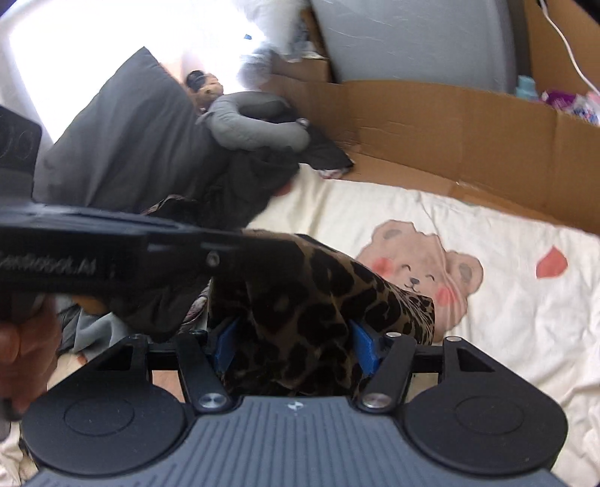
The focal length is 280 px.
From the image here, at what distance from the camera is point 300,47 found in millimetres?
581

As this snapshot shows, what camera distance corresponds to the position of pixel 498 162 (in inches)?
16.85

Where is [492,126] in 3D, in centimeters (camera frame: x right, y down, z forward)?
(37.0, -24.7, 39.2)

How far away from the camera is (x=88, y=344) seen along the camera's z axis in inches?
17.84

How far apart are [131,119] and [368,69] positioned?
1.963 ft

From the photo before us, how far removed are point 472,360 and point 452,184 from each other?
0.581 m

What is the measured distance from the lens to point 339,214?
538 millimetres

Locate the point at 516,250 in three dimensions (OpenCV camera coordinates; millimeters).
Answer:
(359, -10, 357)

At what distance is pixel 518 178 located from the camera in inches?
15.99

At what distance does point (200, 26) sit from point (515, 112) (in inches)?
34.35

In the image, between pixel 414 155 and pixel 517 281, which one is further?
pixel 414 155

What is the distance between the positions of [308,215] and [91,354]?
0.553 metres

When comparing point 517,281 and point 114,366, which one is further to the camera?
point 517,281

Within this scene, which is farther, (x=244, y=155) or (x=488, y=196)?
(x=244, y=155)

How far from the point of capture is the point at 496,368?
0.206 feet

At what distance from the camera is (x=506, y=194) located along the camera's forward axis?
17.72 inches

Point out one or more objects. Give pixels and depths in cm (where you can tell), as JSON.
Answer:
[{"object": "dark pillow", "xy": [124, 142], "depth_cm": 55.8}, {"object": "garment", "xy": [319, 300]}, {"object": "grey neck pillow", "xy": [255, 120], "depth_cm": 61.9}]

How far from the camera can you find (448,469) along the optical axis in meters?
0.034
